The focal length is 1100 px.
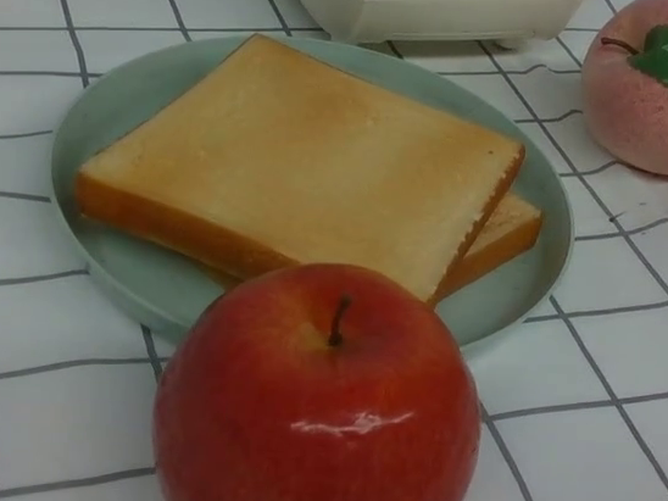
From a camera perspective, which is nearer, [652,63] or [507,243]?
[507,243]

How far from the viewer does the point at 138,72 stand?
429 millimetres

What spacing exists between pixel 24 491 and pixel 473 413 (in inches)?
4.76

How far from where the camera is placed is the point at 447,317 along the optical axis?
1.216 feet

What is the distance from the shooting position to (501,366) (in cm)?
36.6

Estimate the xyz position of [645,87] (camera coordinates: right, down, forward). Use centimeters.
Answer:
(12.5, -6.5, 43.3)

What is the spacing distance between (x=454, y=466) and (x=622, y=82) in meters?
0.235

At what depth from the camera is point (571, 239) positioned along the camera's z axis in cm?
39.2

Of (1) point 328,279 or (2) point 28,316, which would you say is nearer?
(1) point 328,279

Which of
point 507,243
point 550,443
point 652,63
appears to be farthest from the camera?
point 652,63

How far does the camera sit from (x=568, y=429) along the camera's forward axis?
1.147ft

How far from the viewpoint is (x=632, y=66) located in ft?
1.436

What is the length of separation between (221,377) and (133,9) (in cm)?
29.5

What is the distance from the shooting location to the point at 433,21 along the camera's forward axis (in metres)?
0.478

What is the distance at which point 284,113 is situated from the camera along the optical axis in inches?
15.47

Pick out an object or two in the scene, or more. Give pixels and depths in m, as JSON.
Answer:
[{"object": "toast", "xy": [296, 160], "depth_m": 0.373}]

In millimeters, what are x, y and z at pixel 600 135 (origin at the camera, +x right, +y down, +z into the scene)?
(114, -49, 465)

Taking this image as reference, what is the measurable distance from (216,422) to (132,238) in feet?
0.425
